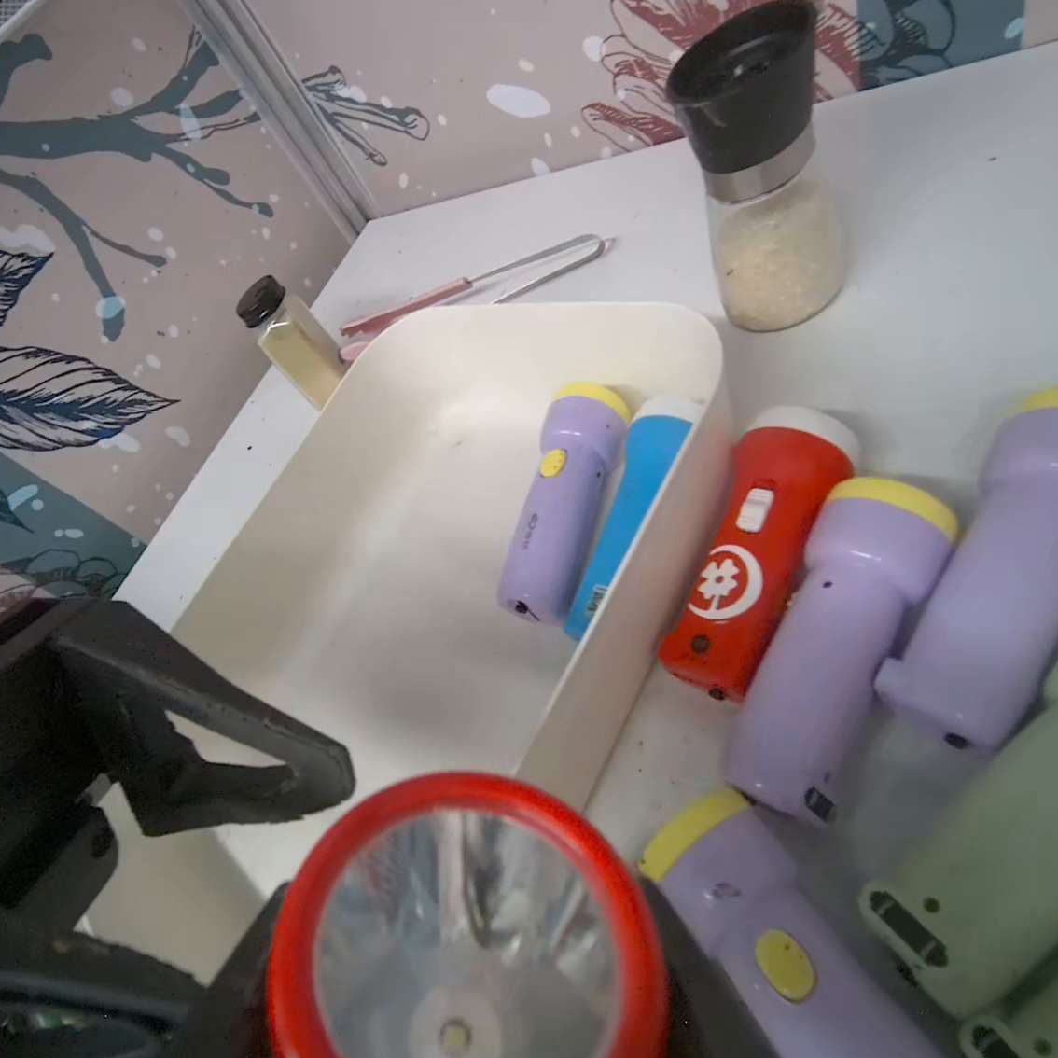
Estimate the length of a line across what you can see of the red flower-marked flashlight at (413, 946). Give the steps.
Physical span ≈ 4.3 cm
Endpoints: (272, 946), (660, 946)
Span in pixels = 660 - 272 = 388 px
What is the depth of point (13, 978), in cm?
9.9
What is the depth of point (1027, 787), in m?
0.178
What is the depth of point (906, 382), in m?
0.297
